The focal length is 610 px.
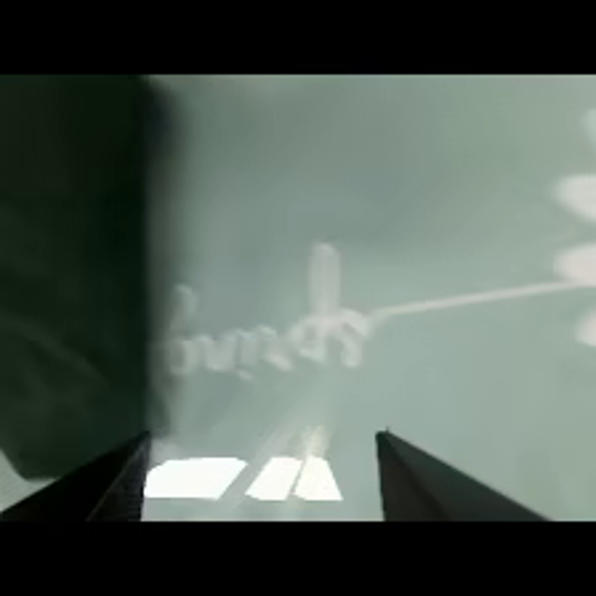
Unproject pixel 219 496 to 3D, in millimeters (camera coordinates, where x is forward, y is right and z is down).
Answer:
(285, -18, 77)

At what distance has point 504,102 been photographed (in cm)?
17.2

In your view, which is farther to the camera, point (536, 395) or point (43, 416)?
point (43, 416)

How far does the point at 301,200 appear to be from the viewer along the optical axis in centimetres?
20.9

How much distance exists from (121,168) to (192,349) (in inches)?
3.08

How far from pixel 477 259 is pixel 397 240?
0.03 metres

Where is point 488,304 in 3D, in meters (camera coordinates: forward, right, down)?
(0.193, 0.073, -0.009)

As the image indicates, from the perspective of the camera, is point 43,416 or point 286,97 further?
point 43,416

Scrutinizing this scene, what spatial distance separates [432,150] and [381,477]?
10.2 cm

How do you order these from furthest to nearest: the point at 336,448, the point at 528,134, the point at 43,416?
the point at 43,416
the point at 336,448
the point at 528,134

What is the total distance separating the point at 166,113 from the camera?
220mm

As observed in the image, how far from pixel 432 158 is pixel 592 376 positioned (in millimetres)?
82

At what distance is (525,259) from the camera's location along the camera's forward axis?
183mm

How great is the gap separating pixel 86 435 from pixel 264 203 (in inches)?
6.31

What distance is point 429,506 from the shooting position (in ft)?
0.51

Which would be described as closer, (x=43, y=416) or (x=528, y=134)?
(x=528, y=134)

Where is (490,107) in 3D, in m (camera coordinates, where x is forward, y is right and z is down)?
(0.173, 0.066, -0.064)

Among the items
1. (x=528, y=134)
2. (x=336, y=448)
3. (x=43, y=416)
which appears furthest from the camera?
(x=43, y=416)

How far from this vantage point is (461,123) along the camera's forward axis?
7.01 inches

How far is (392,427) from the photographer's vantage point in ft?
0.75

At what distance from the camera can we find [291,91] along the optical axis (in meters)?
0.20

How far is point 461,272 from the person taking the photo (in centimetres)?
19.3

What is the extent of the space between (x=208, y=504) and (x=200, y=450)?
0.097 ft
